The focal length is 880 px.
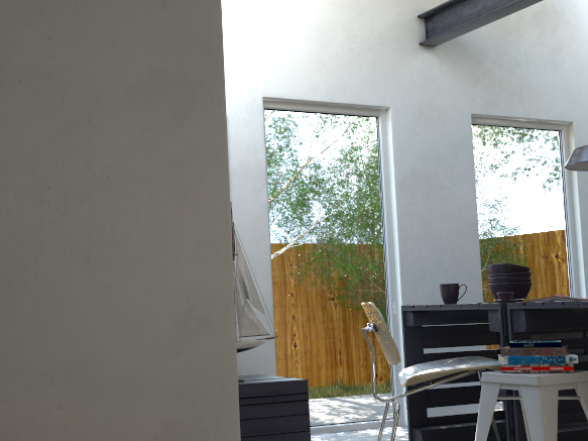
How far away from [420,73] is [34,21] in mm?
3678

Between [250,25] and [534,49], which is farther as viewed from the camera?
[534,49]

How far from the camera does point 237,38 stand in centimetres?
555

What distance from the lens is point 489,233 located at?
652 centimetres

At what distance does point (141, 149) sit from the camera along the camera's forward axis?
321cm

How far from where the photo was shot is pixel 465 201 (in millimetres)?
6343

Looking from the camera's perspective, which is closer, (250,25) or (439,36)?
(250,25)

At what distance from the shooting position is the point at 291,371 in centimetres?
559

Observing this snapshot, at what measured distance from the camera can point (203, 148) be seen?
3340 millimetres

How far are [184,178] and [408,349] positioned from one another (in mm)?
2202

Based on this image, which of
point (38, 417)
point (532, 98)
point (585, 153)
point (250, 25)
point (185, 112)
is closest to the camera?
point (38, 417)

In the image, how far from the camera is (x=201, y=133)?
11.0 feet

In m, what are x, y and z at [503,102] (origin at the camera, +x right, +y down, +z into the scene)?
(1.50, -0.85, 6.63)

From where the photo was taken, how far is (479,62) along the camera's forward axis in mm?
6547

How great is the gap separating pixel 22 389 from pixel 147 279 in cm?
60

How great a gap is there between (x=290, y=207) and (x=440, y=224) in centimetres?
113

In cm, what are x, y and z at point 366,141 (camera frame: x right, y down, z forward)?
(48, -53, 608)

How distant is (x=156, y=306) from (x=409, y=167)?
3.29 m

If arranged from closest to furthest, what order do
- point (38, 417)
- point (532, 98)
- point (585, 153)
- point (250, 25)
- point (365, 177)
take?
point (38, 417), point (585, 153), point (250, 25), point (365, 177), point (532, 98)

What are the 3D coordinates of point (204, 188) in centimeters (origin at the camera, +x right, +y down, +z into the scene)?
(-34, -12, 332)

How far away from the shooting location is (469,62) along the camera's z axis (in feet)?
21.3

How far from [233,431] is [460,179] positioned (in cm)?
353
